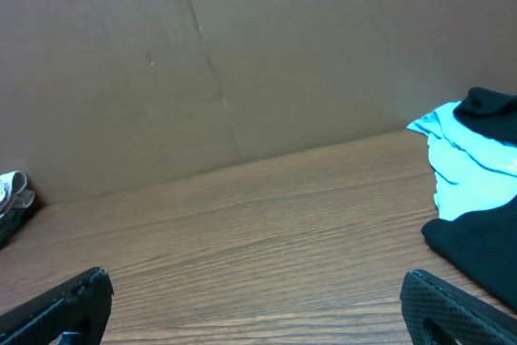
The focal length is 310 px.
With 30 cm more along my pointing direction, would I still be short of the black cloth at <502, 242>?
=> No.
Relative to my fingertips, how far to the side is the blue cloth at <484, 168> in centimetres?
=> Right by 29.9 cm.
Where does the black cloth at <502, 242> sit laterally compared with the fingertips in centimetres?
=> Right by 23.8 cm.
In gripper-forward terms, how far away is the blue cloth at <484, 168> from the tips in centimetres?
=> 29.9 cm.
